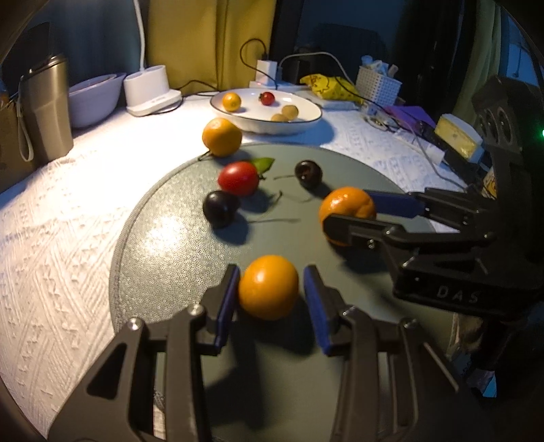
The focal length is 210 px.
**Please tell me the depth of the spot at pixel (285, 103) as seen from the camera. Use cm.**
Approx. 35.4 centimetres

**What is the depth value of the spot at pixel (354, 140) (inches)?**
Approx. 12.2 inches

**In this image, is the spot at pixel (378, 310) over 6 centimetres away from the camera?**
Yes

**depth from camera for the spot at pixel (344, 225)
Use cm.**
Approx. 12.8 centimetres

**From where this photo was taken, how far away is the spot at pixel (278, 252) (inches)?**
Approx. 5.9 inches

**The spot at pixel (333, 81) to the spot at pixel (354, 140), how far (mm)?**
Approx. 183 millimetres

